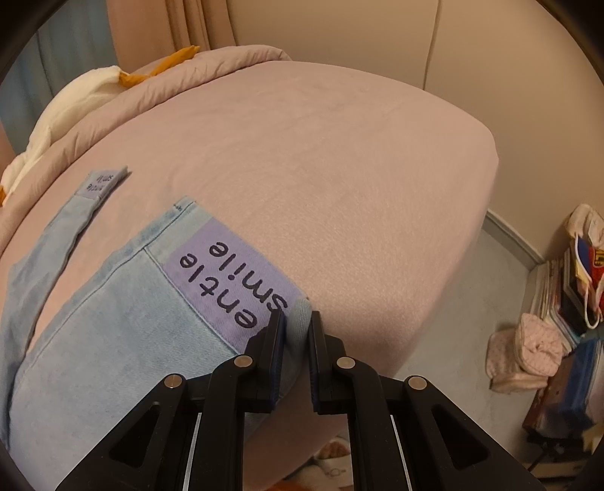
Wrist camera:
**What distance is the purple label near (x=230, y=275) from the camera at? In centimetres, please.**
Its depth is about 12.5 cm.

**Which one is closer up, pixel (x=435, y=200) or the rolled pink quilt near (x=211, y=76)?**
Looks like pixel (x=435, y=200).

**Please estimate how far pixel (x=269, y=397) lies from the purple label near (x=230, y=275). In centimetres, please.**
Roughly 7.4 cm in a straight line.

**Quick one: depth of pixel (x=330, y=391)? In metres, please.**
Close to 0.068 m.

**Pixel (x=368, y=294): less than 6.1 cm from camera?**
no

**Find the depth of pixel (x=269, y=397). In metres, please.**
That's 0.066 m.

